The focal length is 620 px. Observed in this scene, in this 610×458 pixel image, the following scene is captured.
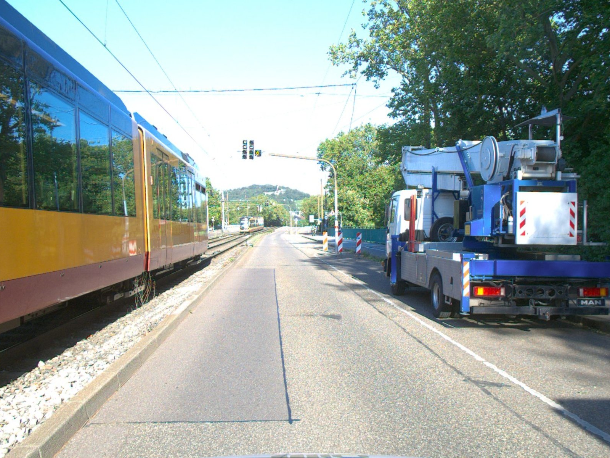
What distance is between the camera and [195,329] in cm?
923

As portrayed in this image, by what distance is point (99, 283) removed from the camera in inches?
342

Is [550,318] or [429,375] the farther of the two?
[550,318]

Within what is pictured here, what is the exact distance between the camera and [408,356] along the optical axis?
7495 millimetres

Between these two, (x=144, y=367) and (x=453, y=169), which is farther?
(x=453, y=169)

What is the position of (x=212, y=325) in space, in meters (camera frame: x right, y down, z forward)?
(-1.45, 1.44, 9.61)

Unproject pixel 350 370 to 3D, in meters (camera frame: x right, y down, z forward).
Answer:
(0.50, 1.47, 6.77)

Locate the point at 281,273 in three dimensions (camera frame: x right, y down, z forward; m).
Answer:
(-0.79, 1.41, 20.37)

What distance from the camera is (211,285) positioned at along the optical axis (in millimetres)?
15128

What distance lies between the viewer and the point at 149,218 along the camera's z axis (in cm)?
1233

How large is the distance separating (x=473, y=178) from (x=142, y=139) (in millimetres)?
6456

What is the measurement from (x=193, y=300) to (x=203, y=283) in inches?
175

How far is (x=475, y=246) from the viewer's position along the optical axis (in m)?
11.3

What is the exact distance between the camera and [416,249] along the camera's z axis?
1321 centimetres

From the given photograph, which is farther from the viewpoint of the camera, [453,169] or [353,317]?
[453,169]

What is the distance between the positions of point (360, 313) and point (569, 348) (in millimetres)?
3875

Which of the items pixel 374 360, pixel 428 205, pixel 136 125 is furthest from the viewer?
pixel 428 205

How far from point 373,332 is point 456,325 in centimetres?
167

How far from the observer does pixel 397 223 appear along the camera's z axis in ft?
47.9

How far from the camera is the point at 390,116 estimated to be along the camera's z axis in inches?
1229

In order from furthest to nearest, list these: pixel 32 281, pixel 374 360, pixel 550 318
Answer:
1. pixel 550 318
2. pixel 374 360
3. pixel 32 281

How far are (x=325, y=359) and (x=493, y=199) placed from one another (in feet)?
13.7

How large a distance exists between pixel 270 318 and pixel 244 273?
32.6ft
